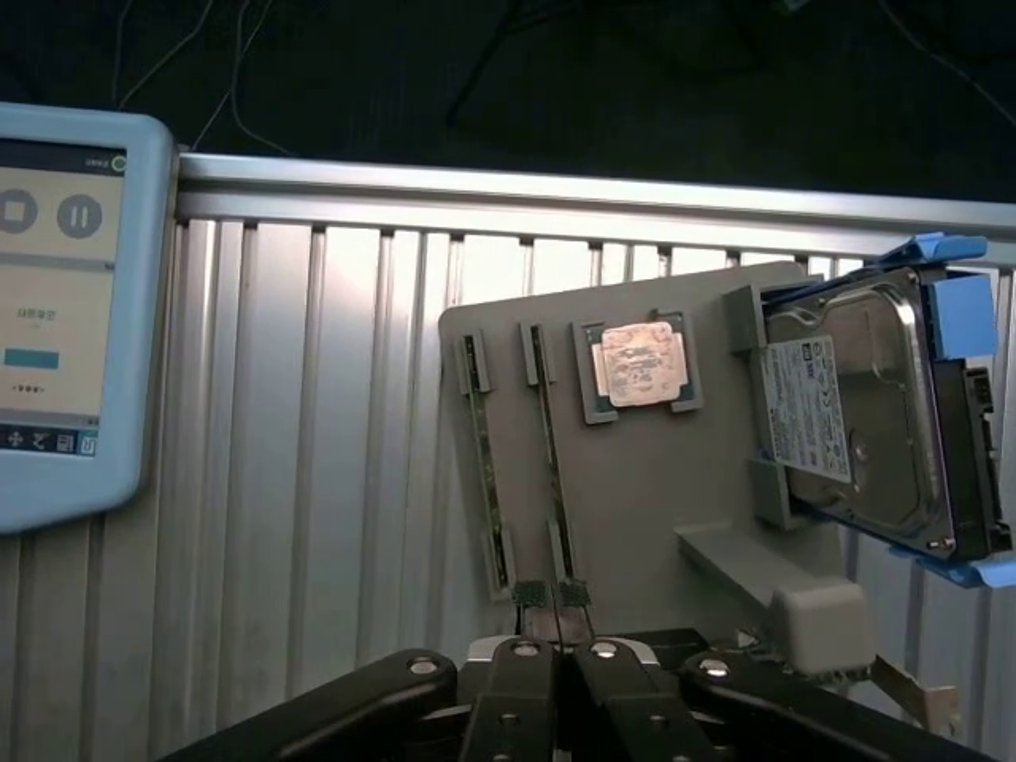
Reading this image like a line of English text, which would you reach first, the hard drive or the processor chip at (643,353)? the processor chip
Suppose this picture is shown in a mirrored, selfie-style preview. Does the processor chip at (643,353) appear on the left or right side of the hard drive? right
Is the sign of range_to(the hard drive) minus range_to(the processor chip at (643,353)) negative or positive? negative
